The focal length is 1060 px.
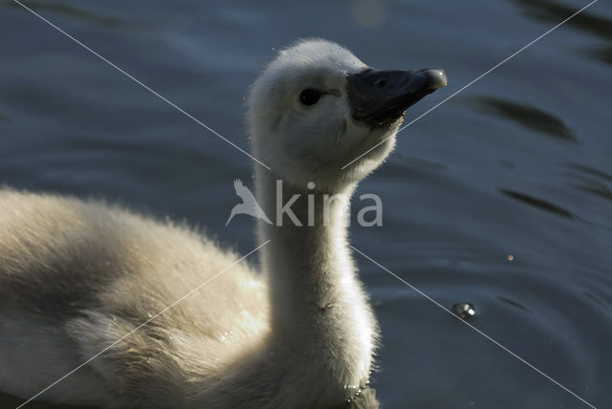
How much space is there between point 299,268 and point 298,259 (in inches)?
1.5

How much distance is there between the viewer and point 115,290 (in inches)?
177

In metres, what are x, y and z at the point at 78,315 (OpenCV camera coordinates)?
(-0.95, 0.47, 4.46)

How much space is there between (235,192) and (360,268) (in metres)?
0.98

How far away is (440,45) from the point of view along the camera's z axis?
7.50 metres

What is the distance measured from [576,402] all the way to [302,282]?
144 cm

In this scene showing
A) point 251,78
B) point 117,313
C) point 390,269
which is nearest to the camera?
point 117,313

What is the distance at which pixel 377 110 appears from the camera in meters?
4.18

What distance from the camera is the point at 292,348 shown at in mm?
4480

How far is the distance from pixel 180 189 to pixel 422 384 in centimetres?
205

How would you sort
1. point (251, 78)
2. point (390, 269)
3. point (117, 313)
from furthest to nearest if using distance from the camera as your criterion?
point (251, 78)
point (390, 269)
point (117, 313)

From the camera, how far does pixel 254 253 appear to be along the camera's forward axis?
5805 millimetres

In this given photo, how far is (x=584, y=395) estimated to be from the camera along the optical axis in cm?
493

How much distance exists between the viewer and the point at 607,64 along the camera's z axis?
7.51 meters

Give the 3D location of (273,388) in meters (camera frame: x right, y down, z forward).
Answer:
(-0.14, 0.76, 4.42)

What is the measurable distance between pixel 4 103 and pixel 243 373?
126 inches

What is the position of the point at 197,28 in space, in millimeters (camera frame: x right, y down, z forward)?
(-775, -1260, 7602)

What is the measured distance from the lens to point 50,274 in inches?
177

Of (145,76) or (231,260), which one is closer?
(231,260)

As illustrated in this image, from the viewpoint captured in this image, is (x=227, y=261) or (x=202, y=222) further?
(x=202, y=222)

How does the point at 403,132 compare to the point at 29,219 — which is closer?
the point at 29,219

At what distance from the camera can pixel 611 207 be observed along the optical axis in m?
6.23

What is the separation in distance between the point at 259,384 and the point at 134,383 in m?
0.53
